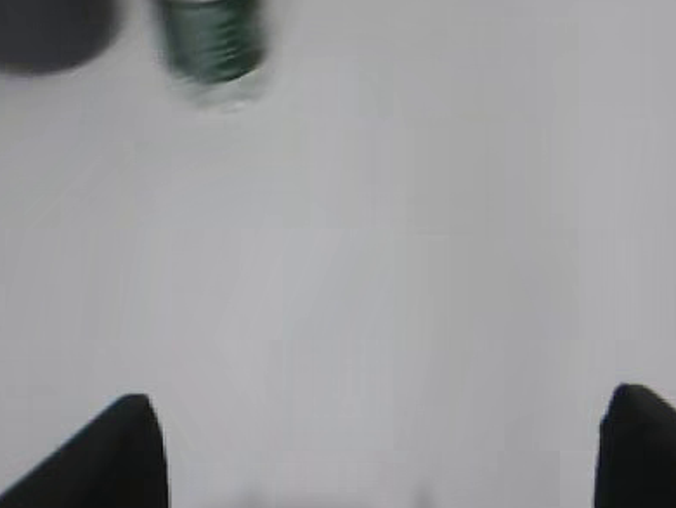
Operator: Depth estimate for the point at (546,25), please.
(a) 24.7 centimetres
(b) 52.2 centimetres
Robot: b
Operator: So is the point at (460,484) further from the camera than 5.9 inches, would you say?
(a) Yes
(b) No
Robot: a
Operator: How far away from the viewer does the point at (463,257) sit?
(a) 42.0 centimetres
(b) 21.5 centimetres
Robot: a
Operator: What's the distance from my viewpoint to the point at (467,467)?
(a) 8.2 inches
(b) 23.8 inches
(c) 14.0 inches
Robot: c
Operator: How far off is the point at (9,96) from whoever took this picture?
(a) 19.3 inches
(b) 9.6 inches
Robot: a
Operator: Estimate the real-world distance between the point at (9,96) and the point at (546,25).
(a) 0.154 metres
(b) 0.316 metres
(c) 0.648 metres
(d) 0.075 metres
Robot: b
